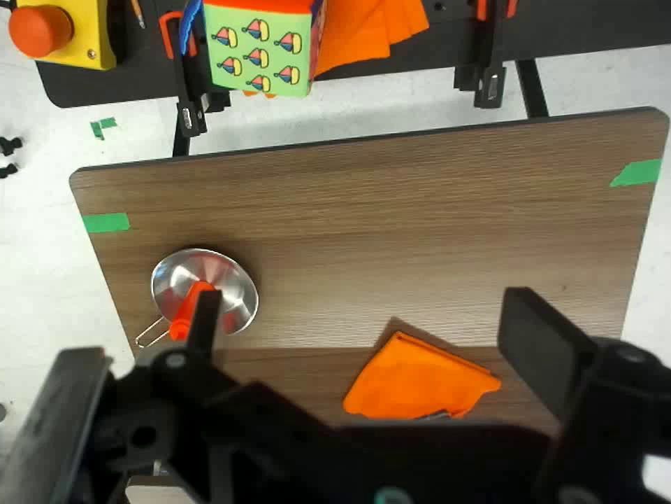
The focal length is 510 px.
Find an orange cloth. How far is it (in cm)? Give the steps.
Location: (414, 382)
Endpoints: (364, 367), (467, 412)
Size in pixels = √((467 - 364)² + (412 - 367)²) = 112 px
Real size ≈ 15.1 cm
Distance from the camera = focal length × real size / size in pixels = 510 × 15.1 / 112 = 68.8 cm
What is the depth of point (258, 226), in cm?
61.2
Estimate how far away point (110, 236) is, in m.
0.648
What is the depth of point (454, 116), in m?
1.112
